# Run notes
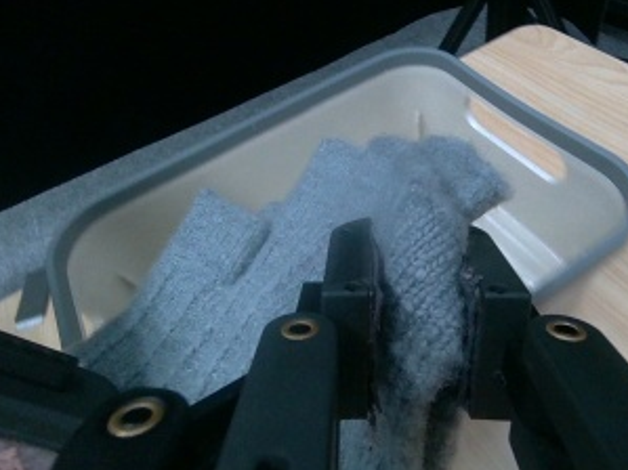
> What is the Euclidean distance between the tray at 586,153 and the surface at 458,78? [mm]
approx. 102 mm
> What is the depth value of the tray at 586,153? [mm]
approx. 218 mm
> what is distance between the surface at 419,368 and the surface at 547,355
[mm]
approx. 24 mm
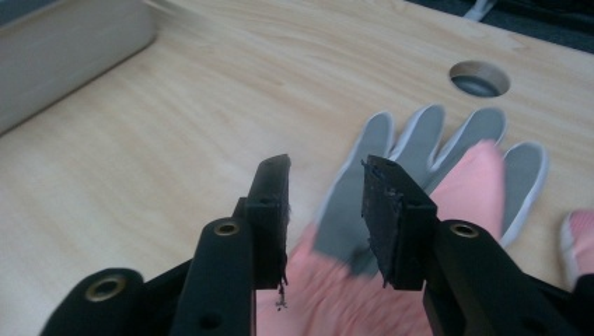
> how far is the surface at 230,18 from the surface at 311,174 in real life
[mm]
approx. 234 mm
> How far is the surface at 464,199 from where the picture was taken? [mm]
approx. 160 mm
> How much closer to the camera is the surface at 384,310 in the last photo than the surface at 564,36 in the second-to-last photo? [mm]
283 mm
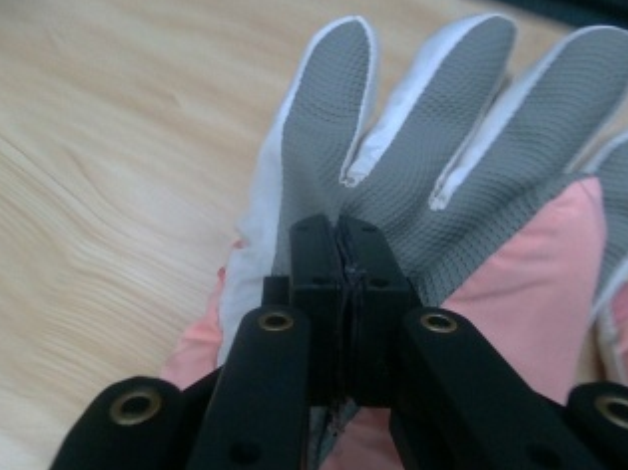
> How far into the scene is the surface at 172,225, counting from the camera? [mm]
approx. 196 mm
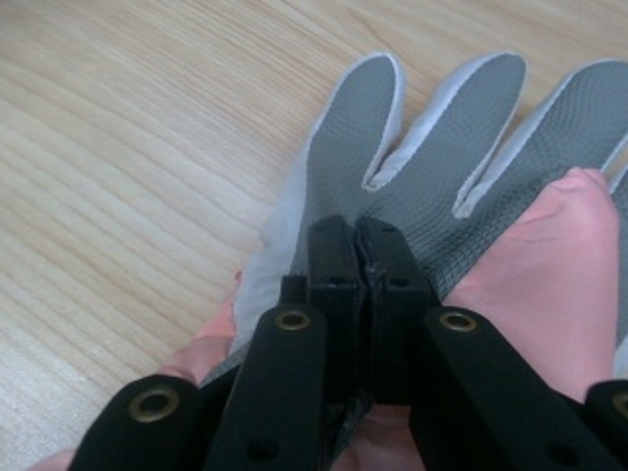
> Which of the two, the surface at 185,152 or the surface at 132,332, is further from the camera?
the surface at 185,152
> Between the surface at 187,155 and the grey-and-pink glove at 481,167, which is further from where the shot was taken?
the surface at 187,155
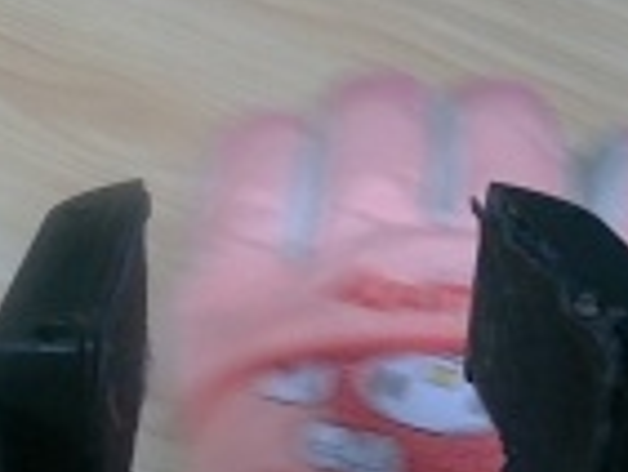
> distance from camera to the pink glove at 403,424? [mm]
approx. 163 mm
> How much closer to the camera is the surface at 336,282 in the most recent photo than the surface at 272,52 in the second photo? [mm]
127 mm
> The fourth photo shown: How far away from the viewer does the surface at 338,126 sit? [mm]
approx. 132 mm
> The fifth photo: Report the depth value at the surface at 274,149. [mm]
approx. 212 mm
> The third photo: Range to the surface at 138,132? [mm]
approx. 223 mm
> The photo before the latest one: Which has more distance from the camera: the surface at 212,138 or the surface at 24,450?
the surface at 212,138
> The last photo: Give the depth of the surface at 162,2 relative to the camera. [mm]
approx. 265 mm
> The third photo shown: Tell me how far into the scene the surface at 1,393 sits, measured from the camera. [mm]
approx. 154 mm
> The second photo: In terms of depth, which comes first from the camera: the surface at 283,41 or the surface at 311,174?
the surface at 311,174
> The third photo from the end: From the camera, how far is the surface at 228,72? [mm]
approx. 251 mm
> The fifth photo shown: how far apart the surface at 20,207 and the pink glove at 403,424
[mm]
approx. 107 mm
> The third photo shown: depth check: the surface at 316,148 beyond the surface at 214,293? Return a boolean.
false
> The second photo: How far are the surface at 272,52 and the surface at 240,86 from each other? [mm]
approx. 56 mm
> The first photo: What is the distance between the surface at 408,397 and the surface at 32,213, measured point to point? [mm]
approx. 1537 mm
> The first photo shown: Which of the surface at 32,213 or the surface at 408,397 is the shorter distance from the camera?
the surface at 408,397
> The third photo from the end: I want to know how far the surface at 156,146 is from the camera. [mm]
approx. 219 mm
